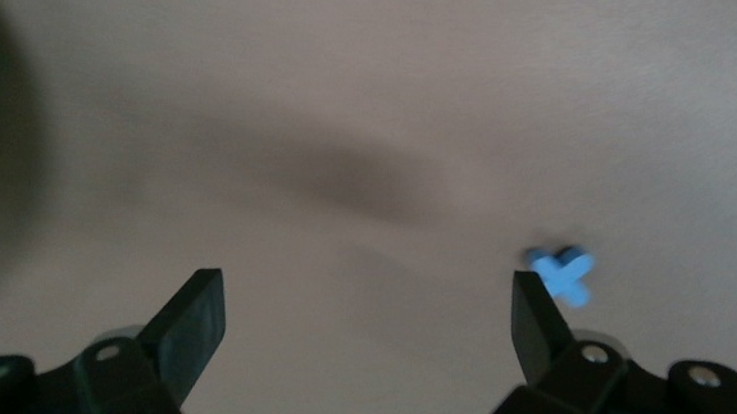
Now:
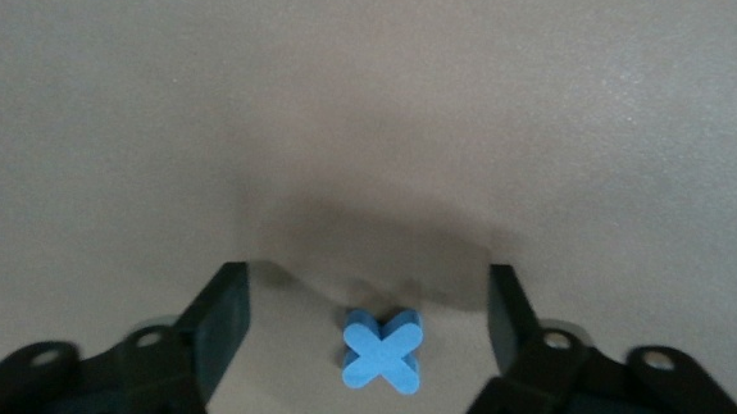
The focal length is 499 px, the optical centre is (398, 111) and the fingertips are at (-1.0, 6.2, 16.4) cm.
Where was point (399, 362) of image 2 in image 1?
[573, 283]
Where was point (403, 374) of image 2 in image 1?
[577, 291]
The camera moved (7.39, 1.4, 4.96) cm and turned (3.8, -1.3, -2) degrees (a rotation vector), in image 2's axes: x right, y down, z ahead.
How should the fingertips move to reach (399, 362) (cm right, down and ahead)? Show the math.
Same point in image 1: (573, 283)
Lens distortion: small
With the camera's turn undone = (573, 283) rotated by (-3.8, 1.3, 2) degrees = (584, 329)
Shift in x = 584 − 399 = 185 px
Pixels from centre = 584 − 398 = 186 px
Depth = (focal length × move right − pixels from centre × move ahead) / shift = (499 × 7.39 − 186 × 4.96) / 185 = (3687.61 − 922.56) / 185 = 2765.05 / 185 = 14.9 cm
Right of the camera = (x − centre x) × depth / focal length = (399 − 398) × 14.9 / 499 = 0.0 cm
Down from the camera = (y − centre y) × depth / focal length = (362 − 111) × 14.9 / 499 = 7.5 cm
Offset = (right, down, depth) − fingertips = (0.0, 7.5, 14.9) − (-1.0, 6.2, 16.4) = (1.0, 1.3, -1.5) cm
Would the fingertips close on that exact spot? maybe
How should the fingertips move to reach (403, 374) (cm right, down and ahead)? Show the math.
Same point in image 1: (577, 291)
Lens distortion: small
With the camera's turn undone = (577, 291) rotated by (-3.8, 1.3, 2) degrees = (588, 338)
Shift in x = 588 − 403 = 185 px
Pixels from centre = 588 − 398 = 190 px
Depth = (focal length × move right − pixels from centre × move ahead) / shift = (499 × 7.39 − 190 × 4.96) / 185 = (3687.61 − 942.4) / 185 = 2745.21 / 185 = 14.8 cm
Right of the camera = (x − centre x) × depth / focal length = (403 − 398) × 14.8 / 499 = 0.1 cm
Down from the camera = (y − centre y) × depth / focal length = (374 − 111) × 14.8 / 499 = 7.8 cm
Offset = (right, down, depth) − fingertips = (0.1, 7.8, 14.8) − (-1.0, 6.2, 16.4) = (1.1, 1.6, -1.6) cm
Would the fingertips close on that exact spot? maybe
